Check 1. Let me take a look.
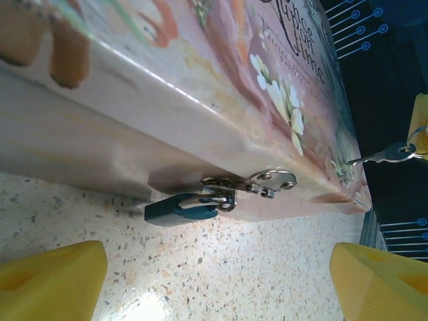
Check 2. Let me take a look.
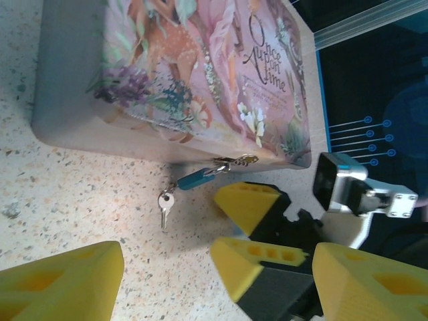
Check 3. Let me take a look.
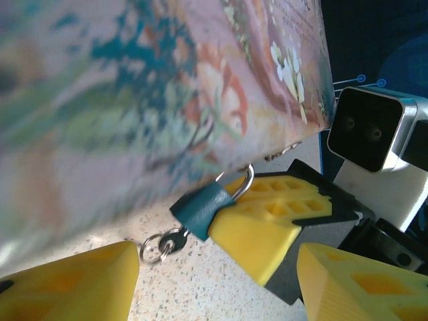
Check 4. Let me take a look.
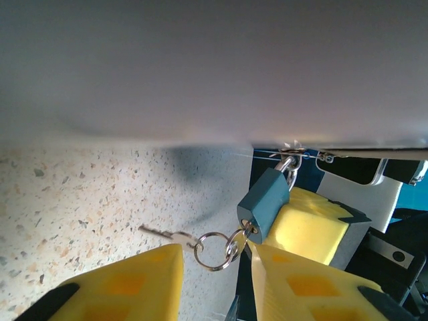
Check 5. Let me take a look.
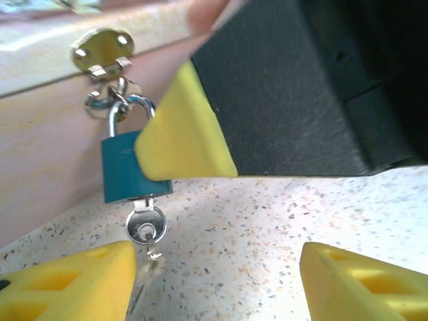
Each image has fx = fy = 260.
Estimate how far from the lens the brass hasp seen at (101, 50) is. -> ~0.092 m
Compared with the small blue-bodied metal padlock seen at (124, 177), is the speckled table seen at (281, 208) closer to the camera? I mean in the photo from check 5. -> no
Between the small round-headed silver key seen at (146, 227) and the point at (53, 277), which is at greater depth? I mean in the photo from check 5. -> the small round-headed silver key seen at (146, 227)
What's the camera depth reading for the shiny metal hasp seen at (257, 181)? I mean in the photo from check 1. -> ~0.087 m
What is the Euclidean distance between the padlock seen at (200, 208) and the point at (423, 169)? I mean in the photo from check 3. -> ~0.115 m
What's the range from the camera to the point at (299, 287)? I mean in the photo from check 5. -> ~0.164 m
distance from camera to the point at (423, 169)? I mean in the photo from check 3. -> ~0.131 m
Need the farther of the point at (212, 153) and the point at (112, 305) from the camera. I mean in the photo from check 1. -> the point at (112, 305)
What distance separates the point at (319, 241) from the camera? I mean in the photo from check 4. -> ~0.116 m
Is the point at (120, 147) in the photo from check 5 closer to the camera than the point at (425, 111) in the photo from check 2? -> yes
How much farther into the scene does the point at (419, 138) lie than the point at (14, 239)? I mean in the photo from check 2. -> ~0.455 m
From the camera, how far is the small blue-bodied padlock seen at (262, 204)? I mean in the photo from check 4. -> ~0.103 m
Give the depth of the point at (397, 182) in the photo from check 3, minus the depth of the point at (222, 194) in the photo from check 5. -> -0.047 m
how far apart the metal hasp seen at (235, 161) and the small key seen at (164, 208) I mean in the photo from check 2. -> ~0.077 m
